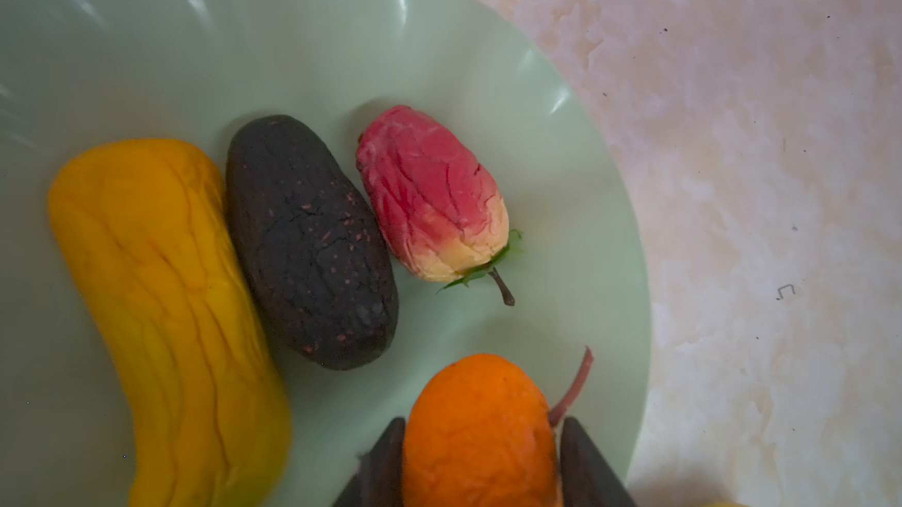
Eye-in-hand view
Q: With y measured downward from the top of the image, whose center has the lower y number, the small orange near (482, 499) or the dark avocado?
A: the dark avocado
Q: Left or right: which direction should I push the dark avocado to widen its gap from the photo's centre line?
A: left
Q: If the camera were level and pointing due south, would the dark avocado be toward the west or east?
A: east
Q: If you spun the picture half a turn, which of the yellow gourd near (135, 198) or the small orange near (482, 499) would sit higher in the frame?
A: the small orange
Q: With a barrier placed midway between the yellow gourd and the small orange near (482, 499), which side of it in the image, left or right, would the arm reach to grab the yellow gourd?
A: left
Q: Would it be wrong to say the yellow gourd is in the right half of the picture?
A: yes
